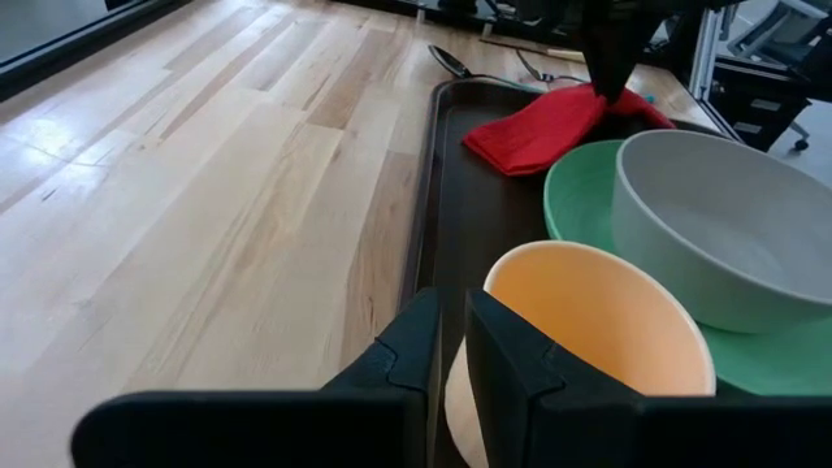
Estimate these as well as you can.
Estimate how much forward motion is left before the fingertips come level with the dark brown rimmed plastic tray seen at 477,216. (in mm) 225 mm
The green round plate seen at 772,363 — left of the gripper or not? No
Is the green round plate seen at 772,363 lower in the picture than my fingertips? Yes
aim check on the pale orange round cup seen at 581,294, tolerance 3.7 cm No
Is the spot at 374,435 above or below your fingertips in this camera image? Below
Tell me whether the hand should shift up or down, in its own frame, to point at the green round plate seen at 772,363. Down
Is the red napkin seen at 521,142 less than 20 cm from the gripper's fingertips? No
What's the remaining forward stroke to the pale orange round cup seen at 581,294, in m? 0.075 m
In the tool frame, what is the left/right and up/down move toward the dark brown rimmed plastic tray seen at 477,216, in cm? 3.6 cm right / 4.3 cm down
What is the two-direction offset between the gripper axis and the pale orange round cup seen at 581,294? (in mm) 64 mm right / 34 mm down
